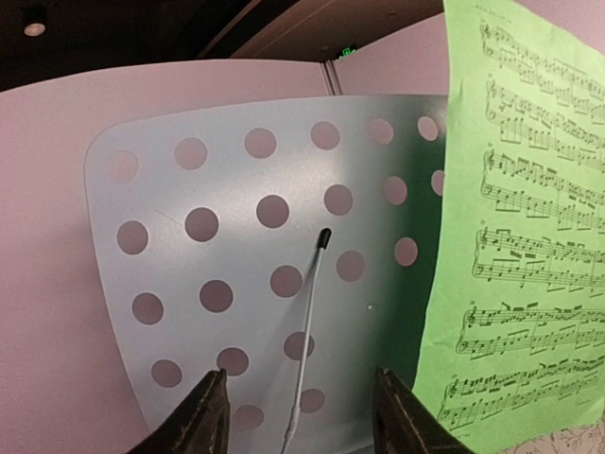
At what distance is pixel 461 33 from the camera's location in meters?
0.142

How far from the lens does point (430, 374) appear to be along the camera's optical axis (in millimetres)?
144

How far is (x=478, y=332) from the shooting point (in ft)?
0.466

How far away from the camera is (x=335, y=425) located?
0.195 m

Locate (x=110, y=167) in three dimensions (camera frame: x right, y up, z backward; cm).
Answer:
(-11.1, 3.2, -16.4)

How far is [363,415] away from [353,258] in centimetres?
11.7

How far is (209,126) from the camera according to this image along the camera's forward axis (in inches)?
7.20

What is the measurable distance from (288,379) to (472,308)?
118 millimetres

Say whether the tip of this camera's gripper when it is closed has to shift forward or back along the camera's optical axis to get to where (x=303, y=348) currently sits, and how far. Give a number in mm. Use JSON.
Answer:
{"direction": "forward", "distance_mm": 95}

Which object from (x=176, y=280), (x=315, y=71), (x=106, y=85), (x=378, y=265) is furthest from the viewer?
(x=315, y=71)

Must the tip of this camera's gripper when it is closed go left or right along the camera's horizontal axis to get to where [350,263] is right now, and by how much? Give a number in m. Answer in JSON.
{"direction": "right", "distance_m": 0.031}

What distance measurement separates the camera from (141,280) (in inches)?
6.68

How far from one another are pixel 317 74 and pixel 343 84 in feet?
0.270

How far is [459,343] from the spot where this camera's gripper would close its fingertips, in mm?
95

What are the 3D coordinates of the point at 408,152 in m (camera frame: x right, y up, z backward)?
(0.078, 0.050, -0.218)

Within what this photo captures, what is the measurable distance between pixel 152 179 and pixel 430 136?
0.643 feet

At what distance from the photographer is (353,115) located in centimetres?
20.8

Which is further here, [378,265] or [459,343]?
[378,265]

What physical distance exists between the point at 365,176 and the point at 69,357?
551mm

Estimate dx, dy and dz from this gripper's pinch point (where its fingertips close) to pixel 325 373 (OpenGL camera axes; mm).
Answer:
(17, -46, -100)

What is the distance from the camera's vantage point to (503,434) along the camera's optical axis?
153 mm

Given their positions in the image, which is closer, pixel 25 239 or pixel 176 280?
pixel 176 280

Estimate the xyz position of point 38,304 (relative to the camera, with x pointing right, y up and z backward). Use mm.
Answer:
(-430, -134, -398)

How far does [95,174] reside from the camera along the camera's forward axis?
0.161m

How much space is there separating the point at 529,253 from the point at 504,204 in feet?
0.105

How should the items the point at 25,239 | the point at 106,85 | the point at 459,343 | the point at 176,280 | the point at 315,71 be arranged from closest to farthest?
the point at 459,343, the point at 176,280, the point at 25,239, the point at 106,85, the point at 315,71
